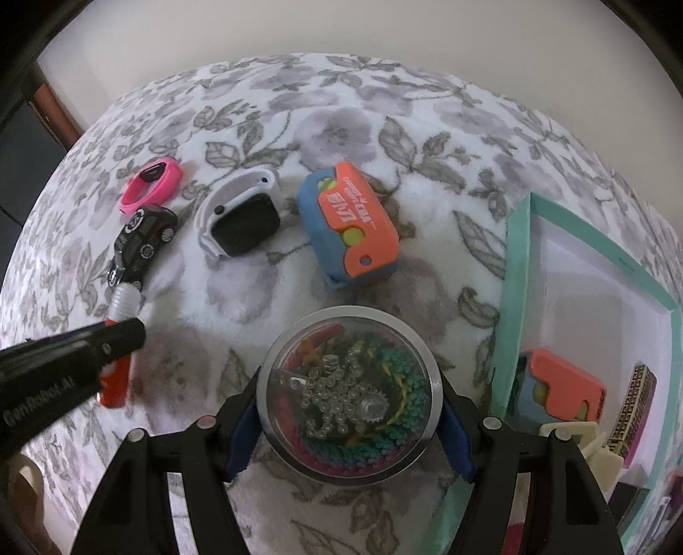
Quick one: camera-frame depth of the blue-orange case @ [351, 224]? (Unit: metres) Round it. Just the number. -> 0.12
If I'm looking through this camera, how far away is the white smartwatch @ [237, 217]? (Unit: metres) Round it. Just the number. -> 0.12
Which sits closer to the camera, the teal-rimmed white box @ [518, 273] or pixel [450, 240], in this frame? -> teal-rimmed white box @ [518, 273]
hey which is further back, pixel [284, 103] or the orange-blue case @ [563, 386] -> pixel [284, 103]
